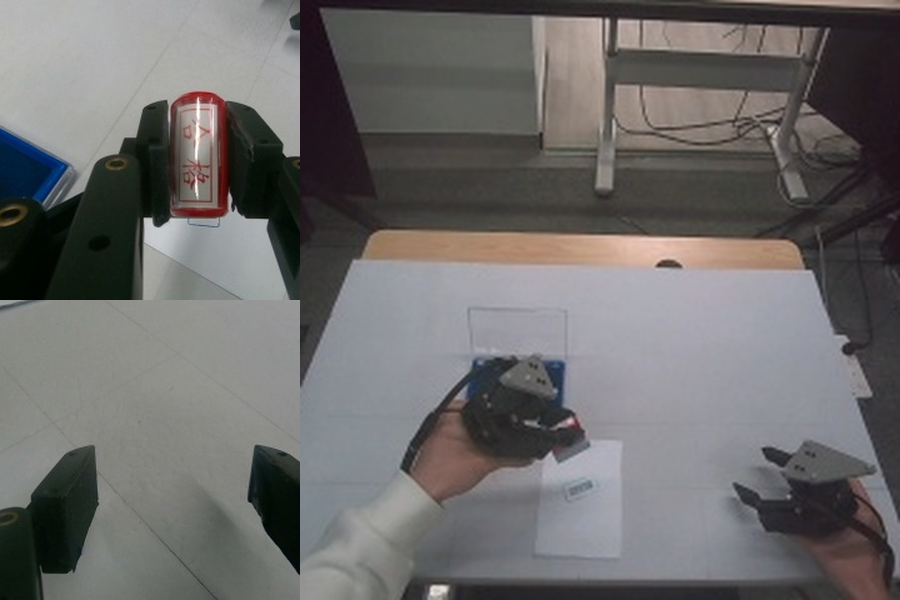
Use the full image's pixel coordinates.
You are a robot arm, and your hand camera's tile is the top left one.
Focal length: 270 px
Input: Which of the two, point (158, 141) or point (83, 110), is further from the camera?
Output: point (83, 110)
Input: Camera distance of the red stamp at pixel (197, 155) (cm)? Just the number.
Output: 10.0
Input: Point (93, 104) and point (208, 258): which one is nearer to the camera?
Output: point (208, 258)
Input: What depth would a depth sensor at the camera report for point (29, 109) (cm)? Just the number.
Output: 23.6
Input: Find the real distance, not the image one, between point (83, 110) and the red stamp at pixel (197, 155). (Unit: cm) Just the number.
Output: 15.9
